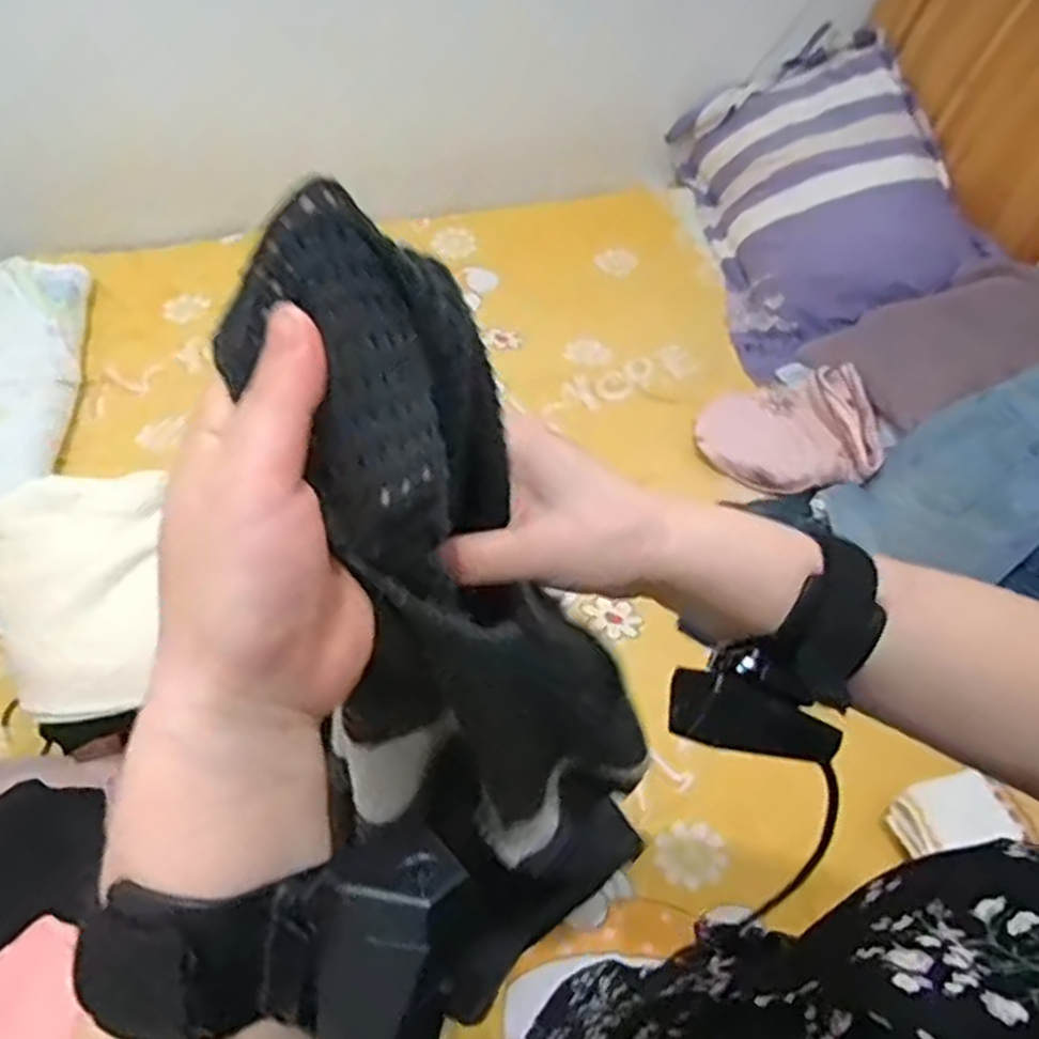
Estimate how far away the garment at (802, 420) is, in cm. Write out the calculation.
Endpoints: (705, 458), (874, 408)
Actual size ≈ 25.7 cm
Size in pixels = √((874 - 705)² + (458 - 408)²) = 176 px
Focal length ≈ 830 px
Distance from the camera = focal length · actual size / size in pixels = 830 · 25.7 / 176 = 121.2 cm
